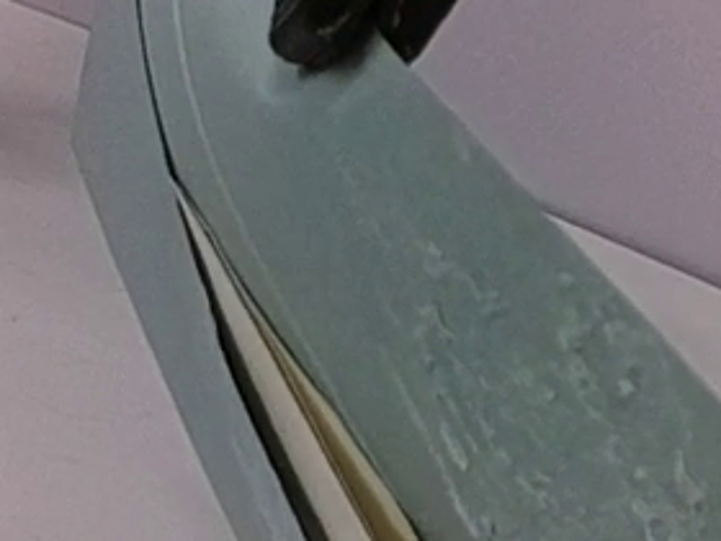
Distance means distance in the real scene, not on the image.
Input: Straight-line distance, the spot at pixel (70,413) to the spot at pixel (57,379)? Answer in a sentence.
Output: Measured in 3D, the distance from the spot at pixel (70,413) to the spot at pixel (57,379) is 0.7 inches.
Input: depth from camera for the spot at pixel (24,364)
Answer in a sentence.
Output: From the lens, the spot at pixel (24,364) is about 15.6 inches away.
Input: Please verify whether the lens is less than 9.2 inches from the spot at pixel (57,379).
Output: No
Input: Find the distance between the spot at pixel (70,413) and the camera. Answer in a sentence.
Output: Relative to the camera, the spot at pixel (70,413) sits at a depth of 15.3 inches.
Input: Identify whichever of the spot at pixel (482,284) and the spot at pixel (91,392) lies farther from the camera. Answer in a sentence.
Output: Between the spot at pixel (482,284) and the spot at pixel (91,392), the object deeper in the scene is the spot at pixel (91,392).
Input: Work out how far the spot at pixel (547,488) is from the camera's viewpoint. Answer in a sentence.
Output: The photo places the spot at pixel (547,488) at a depth of 3.0 inches.
